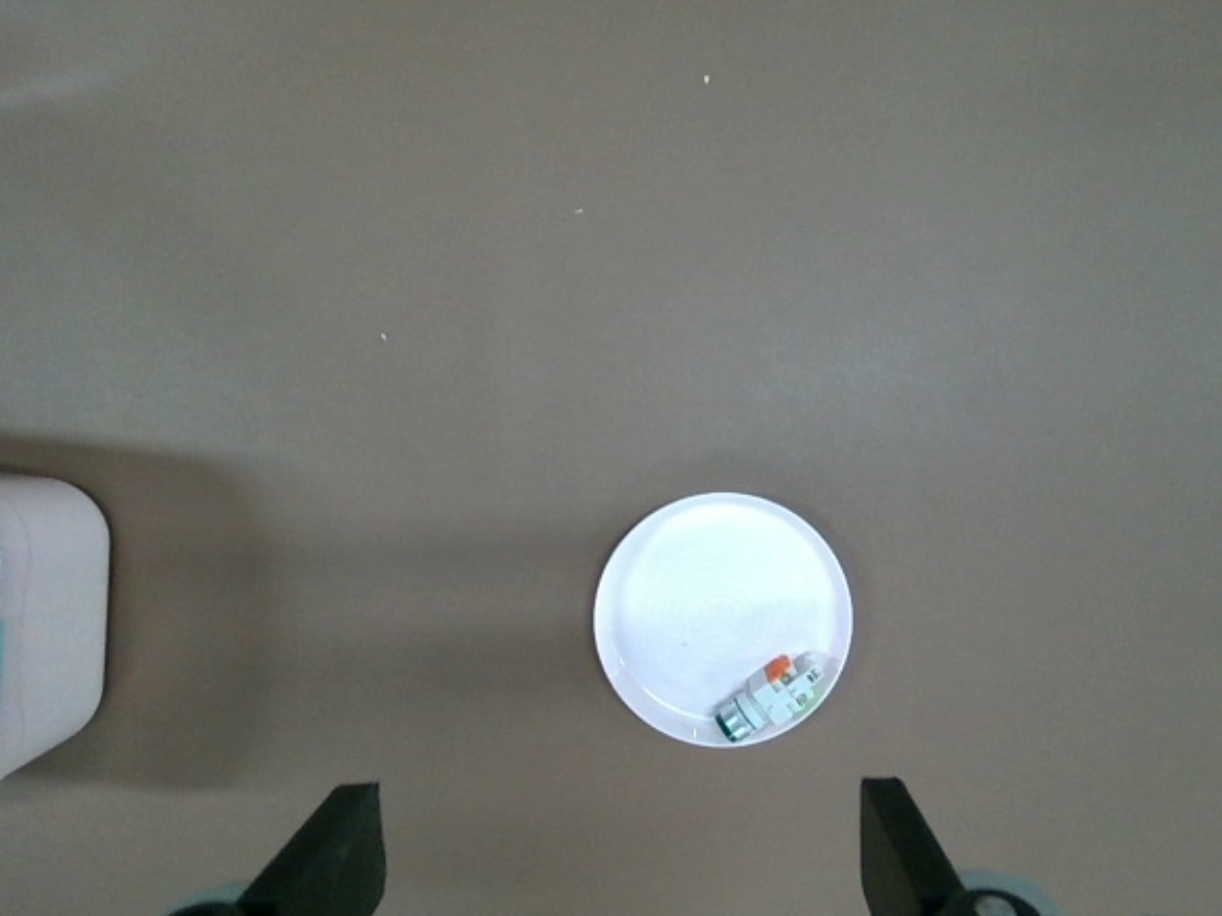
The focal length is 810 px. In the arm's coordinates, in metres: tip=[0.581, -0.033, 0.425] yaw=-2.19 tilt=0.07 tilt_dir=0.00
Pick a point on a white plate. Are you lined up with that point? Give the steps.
White plate: at (705, 602)
Going straight down, the gripper lands at: (678, 546)
Error right in the image ≈ 0.020 m
Error up in the image ≈ -0.041 m
Image right, in the arm's axes = (cos(yaw), sin(yaw)) = (cos(-2.19), sin(-2.19)) = (-0.580, -0.814)
Image up, in the arm's axes = (-sin(yaw), cos(yaw)) = (0.814, -0.580)
Move = error right × image right + error up × image up = 0.020 × (-0.580, -0.814) + (-0.041) × (0.814, -0.580) = (-0.045, 0.007) m
New position = tip + move = (0.581, -0.033) + (-0.045, 0.007) = (0.536, -0.026) m
Length of the move = √((-0.045)² + 0.007²) = 0.046 m
Lined up (within 0.02 m)? 0.046 ≥ 0.02, so no
